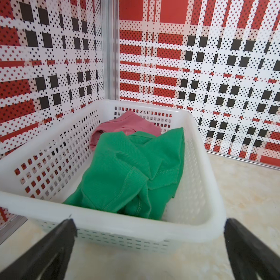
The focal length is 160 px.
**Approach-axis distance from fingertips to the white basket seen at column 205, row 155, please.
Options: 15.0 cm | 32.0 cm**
15.0 cm

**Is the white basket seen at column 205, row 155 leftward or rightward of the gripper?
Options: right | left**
right

